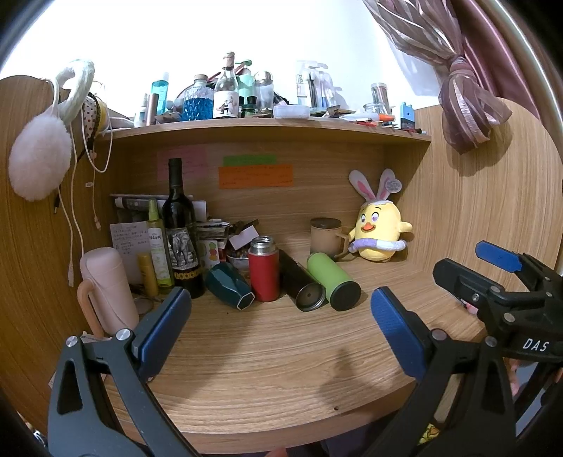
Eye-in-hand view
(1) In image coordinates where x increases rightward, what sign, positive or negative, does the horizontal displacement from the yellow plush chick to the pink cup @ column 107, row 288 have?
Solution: negative
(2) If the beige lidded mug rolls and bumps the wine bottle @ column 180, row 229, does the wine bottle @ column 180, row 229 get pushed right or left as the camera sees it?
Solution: left
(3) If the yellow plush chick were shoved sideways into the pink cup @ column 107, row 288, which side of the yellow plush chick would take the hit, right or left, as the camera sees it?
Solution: left
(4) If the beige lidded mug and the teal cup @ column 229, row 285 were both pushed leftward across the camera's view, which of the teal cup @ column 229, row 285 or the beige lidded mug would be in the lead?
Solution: the teal cup
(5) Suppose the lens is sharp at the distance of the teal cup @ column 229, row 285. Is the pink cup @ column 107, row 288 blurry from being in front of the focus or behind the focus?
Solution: in front of the focus
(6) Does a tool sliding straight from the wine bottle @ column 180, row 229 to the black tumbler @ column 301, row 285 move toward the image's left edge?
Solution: no
